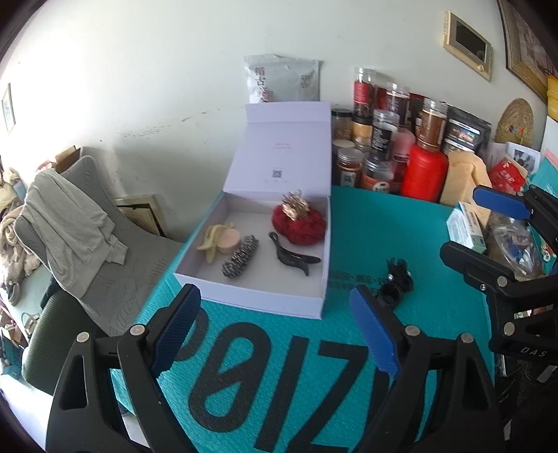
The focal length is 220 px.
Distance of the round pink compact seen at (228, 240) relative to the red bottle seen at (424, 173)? 45.5 cm
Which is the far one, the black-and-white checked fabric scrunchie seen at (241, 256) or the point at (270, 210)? the point at (270, 210)
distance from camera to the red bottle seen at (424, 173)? 40.5 cm
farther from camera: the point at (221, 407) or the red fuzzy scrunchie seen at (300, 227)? the red fuzzy scrunchie seen at (300, 227)
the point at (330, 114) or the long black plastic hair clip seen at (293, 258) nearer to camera the long black plastic hair clip seen at (293, 258)
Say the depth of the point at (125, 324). 58.7 cm
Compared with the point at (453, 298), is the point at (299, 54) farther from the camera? yes
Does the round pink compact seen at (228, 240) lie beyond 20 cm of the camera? yes
